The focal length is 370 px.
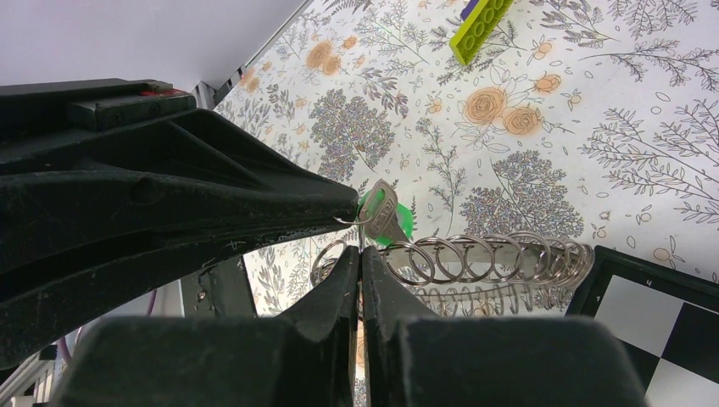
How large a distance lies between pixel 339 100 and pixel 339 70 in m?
0.05

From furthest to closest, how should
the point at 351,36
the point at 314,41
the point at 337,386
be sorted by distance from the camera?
the point at 314,41 → the point at 351,36 → the point at 337,386

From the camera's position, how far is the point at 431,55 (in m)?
0.40

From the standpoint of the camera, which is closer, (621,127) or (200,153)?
(200,153)

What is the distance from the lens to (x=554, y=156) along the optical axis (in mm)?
296

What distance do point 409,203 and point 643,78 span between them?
0.21m

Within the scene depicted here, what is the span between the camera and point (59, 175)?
0.09 meters

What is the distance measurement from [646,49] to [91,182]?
14.43 inches

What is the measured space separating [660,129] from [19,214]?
348 millimetres

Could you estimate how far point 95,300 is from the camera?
10.9 cm

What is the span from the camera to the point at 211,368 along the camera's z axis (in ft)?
0.10

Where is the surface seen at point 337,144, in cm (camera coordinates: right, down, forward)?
(-3.1, -7.6, 44.3)

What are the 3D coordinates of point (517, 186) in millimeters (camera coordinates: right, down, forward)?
(129, -18, 305)

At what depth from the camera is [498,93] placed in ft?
1.12

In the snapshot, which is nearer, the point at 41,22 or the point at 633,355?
the point at 633,355

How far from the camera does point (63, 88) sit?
0.384 feet

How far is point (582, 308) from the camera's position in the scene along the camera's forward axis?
0.774 feet

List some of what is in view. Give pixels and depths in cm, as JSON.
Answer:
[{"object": "green key", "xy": [382, 214], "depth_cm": 16.8}]
